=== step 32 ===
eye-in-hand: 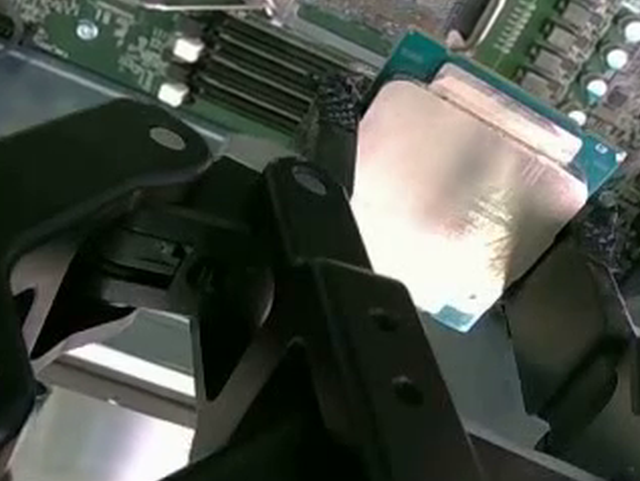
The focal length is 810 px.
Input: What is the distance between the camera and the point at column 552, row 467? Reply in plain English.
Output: 86 mm from the camera.
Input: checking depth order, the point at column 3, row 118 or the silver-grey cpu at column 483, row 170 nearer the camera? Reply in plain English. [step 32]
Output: the silver-grey cpu at column 483, row 170
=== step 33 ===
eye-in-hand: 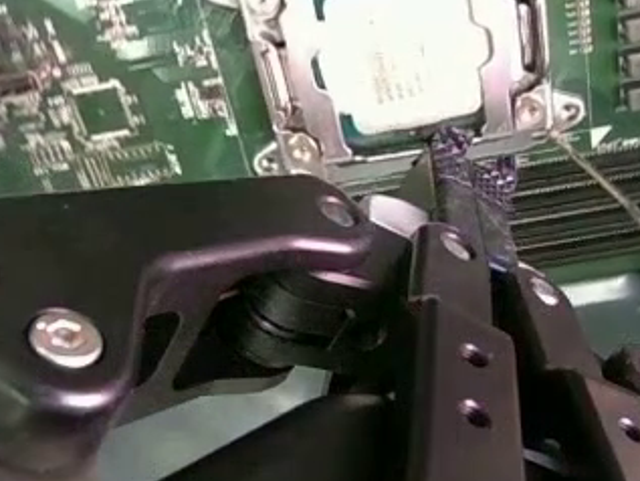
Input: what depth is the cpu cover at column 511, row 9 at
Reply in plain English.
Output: The cpu cover at column 511, row 9 sits about 217 mm away.
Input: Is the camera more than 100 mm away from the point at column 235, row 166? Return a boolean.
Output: True
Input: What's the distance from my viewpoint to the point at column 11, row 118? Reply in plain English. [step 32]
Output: About 294 mm.
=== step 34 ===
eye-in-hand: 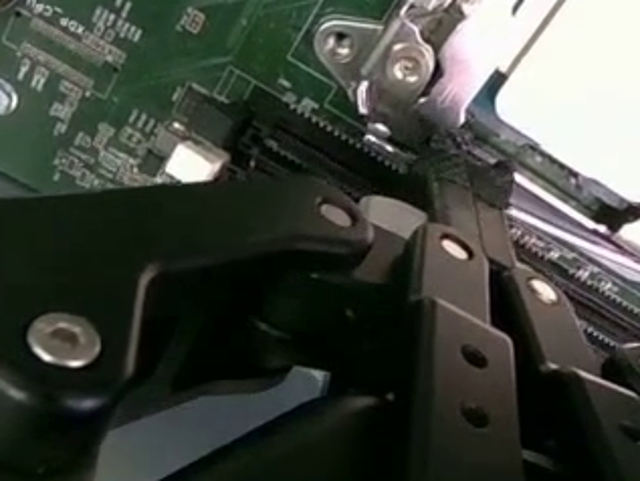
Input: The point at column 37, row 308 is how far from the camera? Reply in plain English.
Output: The point at column 37, row 308 sits about 76 mm away.
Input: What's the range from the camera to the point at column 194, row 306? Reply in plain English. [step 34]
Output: Estimated at 96 mm.
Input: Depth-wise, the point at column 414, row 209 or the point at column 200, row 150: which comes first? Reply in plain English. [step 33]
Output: Going with the point at column 414, row 209.
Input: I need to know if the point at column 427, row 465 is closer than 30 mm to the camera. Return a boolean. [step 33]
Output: False
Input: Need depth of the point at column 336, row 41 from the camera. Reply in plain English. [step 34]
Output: Estimated at 151 mm.
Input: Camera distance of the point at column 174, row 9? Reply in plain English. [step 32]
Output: The depth is 312 mm.
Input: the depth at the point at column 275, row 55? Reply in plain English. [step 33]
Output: The depth is 230 mm.
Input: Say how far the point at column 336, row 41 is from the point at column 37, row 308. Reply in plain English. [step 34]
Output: ~91 mm
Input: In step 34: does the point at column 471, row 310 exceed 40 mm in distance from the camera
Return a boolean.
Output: True
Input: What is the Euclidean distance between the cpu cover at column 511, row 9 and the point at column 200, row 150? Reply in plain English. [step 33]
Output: They're about 103 mm apart.
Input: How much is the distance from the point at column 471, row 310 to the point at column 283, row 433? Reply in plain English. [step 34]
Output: Estimated: 33 mm.
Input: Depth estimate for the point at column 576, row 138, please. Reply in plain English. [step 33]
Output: 243 mm or so.
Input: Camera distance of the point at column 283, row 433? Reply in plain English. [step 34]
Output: Looks like 82 mm.
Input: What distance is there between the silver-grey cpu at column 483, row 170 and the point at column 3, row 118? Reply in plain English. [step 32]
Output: About 209 mm, straight-line.
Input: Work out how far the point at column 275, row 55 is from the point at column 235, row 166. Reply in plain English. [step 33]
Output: Around 41 mm.
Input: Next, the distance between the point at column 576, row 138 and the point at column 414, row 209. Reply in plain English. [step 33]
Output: About 125 mm apart.
